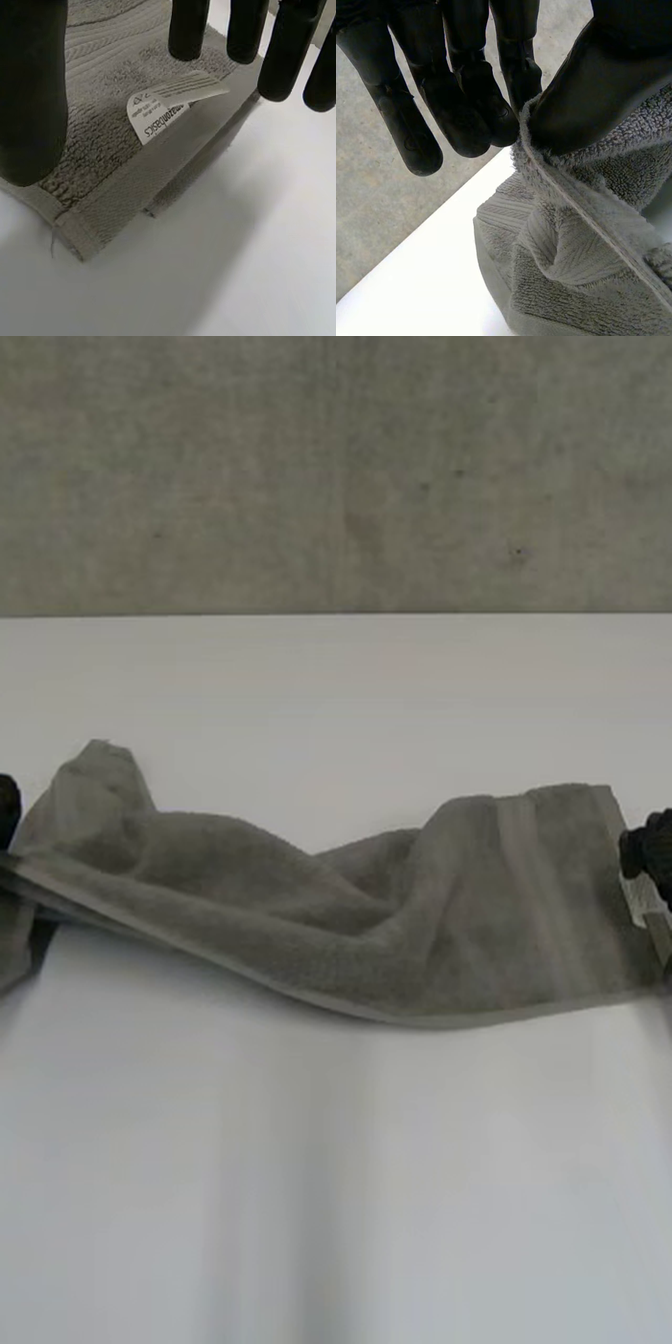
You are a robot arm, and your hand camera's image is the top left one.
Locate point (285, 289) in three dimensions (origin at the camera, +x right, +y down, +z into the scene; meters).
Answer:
(0.054, 0.056, 0.174)

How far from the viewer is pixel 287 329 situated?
0.160m

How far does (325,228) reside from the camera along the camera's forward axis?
216mm

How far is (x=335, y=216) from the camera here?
0.229 m

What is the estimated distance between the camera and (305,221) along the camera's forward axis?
0.213 metres

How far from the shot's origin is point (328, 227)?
0.717ft

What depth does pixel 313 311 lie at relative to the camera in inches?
6.81

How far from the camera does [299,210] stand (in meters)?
0.218

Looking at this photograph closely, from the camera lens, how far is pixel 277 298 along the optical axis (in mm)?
169

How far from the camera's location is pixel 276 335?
0.156 m
